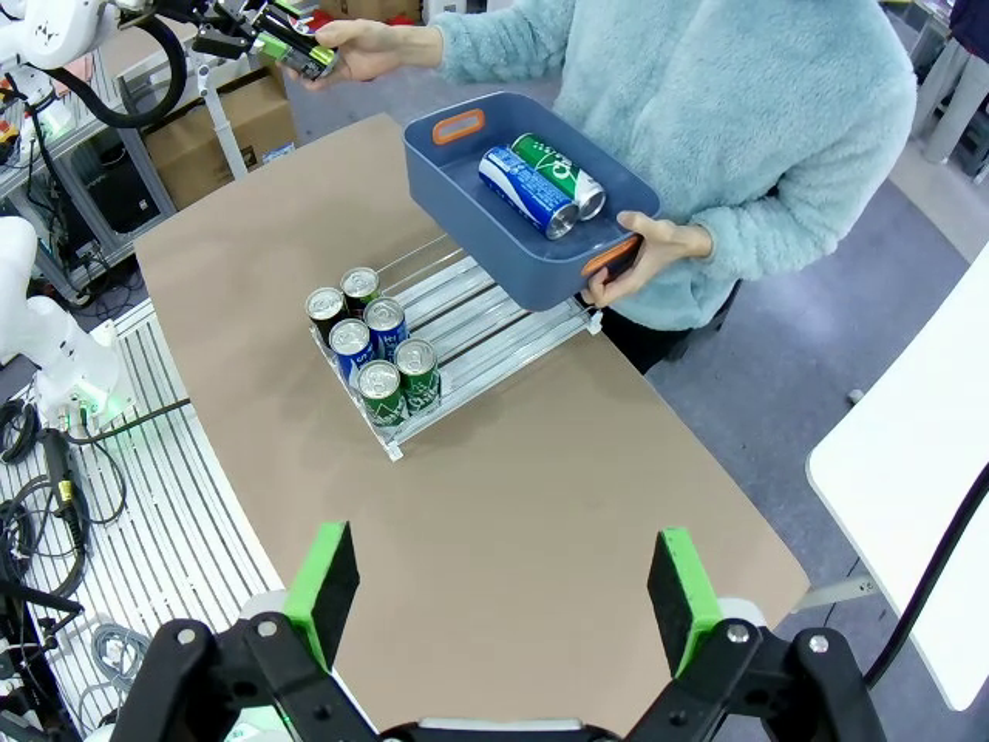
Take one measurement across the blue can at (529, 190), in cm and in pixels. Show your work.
Real span ≈ 5.0 cm
Endpoints: (513, 208), (541, 177)
Span in the image = sqrt((541 - 513)^2 + (208 - 177)^2) = 42 px
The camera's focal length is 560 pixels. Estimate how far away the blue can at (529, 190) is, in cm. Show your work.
Distance = focal length * real span / span in the image = 560 * 5.0 / 42 = 66.7 cm
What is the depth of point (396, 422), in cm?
72.6
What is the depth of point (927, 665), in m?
0.64
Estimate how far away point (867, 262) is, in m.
2.17
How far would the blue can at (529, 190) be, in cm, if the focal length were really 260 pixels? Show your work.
Distance = focal length * real span / span in the image = 260 * 5.0 / 42 = 31.0 cm
